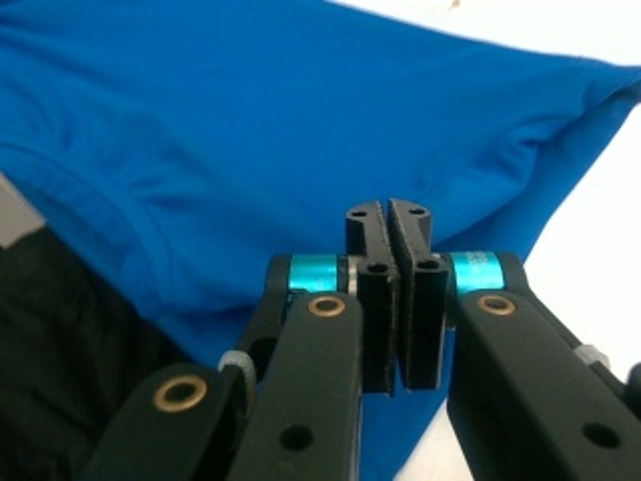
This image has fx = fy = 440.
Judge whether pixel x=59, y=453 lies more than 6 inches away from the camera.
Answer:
yes
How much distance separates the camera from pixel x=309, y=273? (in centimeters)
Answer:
roughly 8.9 centimeters
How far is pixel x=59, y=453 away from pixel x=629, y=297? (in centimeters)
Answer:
roughly 38.8 centimeters
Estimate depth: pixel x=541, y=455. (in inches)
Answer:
roughly 1.9 inches
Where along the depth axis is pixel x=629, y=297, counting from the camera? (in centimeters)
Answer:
roughly 22.1 centimeters
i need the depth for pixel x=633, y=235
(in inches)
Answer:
roughly 9.1 inches
